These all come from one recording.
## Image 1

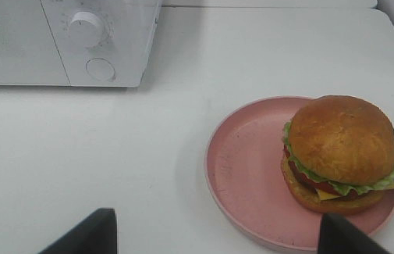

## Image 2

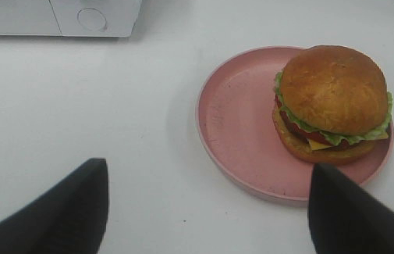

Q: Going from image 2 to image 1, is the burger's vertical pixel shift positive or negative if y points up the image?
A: negative
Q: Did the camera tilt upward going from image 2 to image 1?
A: yes
